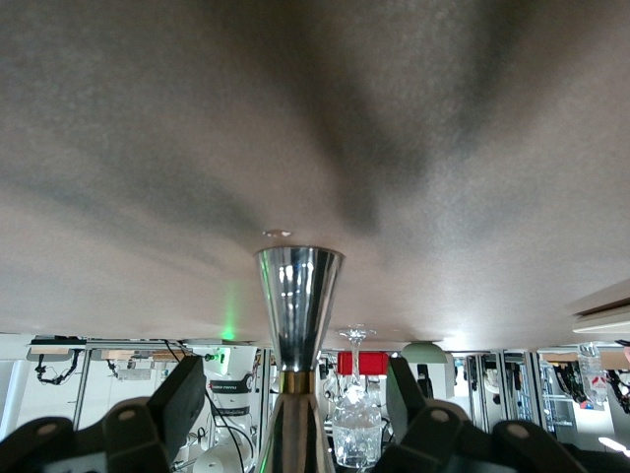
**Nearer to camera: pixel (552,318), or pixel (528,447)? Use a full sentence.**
From the camera's viewpoint, the closer of pixel (552,318) and pixel (528,447) is pixel (528,447).

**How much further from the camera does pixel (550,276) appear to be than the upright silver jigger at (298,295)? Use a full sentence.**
From the camera, pixel (550,276) is more distant than the upright silver jigger at (298,295) by 4.7 centimetres.

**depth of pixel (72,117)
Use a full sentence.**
Pixel (72,117) has a depth from the camera of 7.1 centimetres.

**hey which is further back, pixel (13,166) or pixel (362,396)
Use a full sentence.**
Checking pixel (13,166) against pixel (362,396), the farther from the camera turns out to be pixel (362,396).

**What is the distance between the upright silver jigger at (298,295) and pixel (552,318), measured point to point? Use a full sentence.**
The distance from the upright silver jigger at (298,295) to pixel (552,318) is 36.8 centimetres.

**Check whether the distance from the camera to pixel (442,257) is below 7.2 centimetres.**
No.

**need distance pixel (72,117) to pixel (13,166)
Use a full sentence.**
Measured in 3D, the distance from pixel (72,117) to pixel (13,166) is 3.3 centimetres.

